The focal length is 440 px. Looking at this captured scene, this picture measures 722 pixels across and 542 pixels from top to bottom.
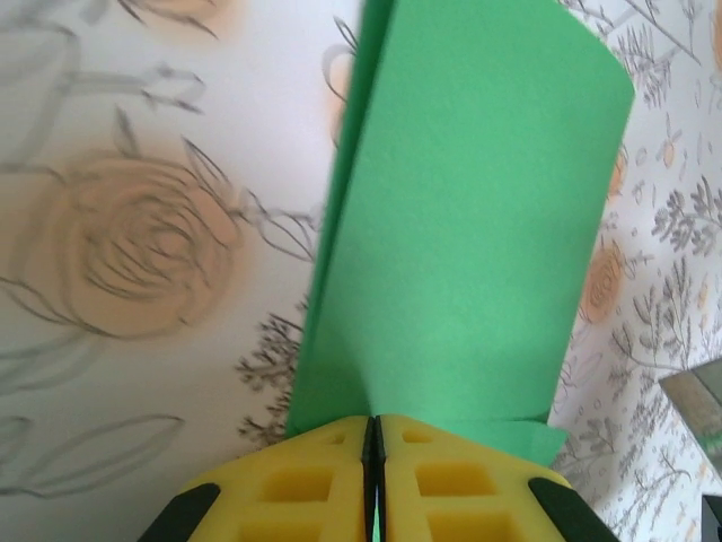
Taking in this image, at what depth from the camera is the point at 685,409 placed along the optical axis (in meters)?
0.11

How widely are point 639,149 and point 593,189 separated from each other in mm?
37

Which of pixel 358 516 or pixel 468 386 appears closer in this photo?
pixel 358 516

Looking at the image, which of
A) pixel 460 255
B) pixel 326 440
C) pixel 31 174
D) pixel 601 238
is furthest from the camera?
pixel 601 238

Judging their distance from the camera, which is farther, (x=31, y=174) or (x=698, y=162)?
(x=698, y=162)

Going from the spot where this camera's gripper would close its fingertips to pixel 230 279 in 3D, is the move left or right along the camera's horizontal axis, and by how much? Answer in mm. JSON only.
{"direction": "left", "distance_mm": 24}

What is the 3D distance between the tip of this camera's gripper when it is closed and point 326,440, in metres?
0.02

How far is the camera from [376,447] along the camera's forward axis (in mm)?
79

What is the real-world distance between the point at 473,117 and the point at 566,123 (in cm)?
4.0

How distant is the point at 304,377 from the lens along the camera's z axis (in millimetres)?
83

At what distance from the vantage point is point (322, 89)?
7.6 cm

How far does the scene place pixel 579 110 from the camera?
0.12 metres

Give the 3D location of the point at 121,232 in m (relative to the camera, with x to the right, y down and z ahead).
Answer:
(-0.034, -0.006, 0.061)

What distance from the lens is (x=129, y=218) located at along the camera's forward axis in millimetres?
61

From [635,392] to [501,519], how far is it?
171 millimetres

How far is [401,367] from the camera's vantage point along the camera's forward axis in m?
0.10

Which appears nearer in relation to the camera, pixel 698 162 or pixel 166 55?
pixel 166 55

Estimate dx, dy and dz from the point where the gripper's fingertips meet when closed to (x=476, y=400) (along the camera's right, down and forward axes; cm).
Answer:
(2.7, -0.1, 2.1)

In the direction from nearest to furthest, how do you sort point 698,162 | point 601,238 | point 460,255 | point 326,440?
point 326,440, point 460,255, point 601,238, point 698,162

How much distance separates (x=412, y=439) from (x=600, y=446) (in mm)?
138

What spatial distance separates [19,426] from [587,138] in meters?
0.14

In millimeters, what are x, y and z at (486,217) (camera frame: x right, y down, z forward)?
(29, -13, 104)

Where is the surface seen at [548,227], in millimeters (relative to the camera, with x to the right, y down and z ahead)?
(51, -12, 121)

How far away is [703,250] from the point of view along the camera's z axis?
0.22 meters

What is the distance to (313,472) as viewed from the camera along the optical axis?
7.0 cm

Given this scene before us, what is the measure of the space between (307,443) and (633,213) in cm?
14.7

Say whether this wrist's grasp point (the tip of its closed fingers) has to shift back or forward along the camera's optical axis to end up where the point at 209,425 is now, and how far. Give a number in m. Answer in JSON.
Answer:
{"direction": "back", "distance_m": 0.020}
